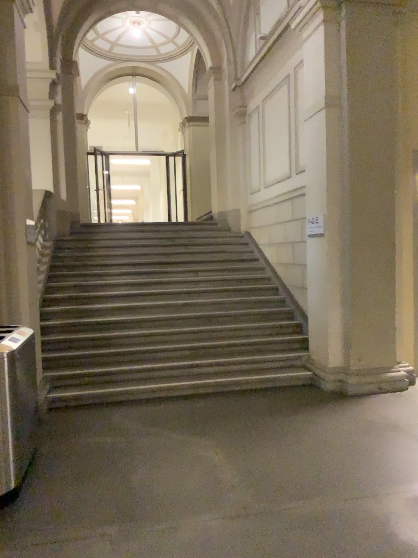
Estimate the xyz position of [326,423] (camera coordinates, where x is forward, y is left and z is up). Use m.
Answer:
(4.12, -1.04, -1.29)

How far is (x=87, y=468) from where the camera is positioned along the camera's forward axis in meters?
3.40

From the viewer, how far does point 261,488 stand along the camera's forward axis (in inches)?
121

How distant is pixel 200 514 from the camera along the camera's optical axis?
2789 mm

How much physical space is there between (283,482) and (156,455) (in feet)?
3.29

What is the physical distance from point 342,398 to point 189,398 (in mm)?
1571

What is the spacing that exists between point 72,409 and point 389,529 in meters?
3.16

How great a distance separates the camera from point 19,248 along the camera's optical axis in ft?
14.7

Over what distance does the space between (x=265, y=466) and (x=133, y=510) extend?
1014mm

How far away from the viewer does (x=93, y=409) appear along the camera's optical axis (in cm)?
463

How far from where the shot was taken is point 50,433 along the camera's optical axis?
4.06 metres

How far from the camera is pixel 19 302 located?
4516 millimetres

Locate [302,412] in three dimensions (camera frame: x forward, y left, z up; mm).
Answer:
(4422, -884, -1282)

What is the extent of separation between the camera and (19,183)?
4.49 metres

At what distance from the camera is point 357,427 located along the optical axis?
4000mm

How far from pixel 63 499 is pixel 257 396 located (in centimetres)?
242

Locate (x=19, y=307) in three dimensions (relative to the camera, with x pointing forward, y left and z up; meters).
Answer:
(4.52, 1.86, -0.29)
